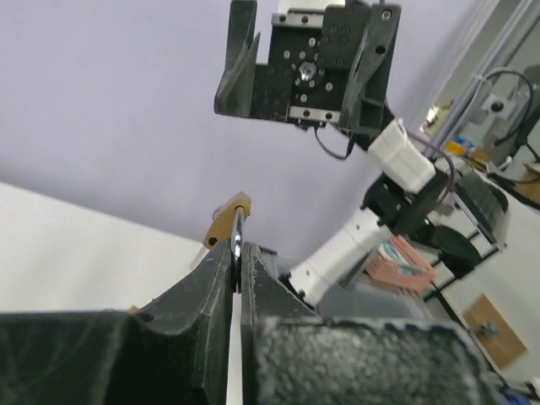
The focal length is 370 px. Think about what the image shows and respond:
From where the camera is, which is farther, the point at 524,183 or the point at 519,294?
the point at 524,183

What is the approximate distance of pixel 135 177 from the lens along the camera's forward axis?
86.6 cm

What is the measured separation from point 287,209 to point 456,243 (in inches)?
47.22

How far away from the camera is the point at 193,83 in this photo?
2.554ft

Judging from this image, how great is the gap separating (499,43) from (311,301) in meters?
0.635

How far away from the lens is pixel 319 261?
631 mm

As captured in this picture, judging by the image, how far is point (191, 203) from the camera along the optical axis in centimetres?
91.5

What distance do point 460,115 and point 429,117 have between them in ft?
0.380

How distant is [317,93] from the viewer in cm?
32.3

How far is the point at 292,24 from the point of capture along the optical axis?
312 mm

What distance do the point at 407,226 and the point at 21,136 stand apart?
827mm

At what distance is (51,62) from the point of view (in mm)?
729

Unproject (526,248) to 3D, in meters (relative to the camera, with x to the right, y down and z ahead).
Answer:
(1.711, 0.308, 2.509)

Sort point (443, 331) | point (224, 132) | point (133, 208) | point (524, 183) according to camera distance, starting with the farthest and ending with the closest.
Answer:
point (524, 183), point (133, 208), point (224, 132), point (443, 331)

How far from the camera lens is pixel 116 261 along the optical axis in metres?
0.743

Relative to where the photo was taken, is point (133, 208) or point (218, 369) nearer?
point (218, 369)

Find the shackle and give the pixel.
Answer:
(237, 240)

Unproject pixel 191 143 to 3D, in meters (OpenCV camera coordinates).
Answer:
(-0.181, -0.138, 0.841)
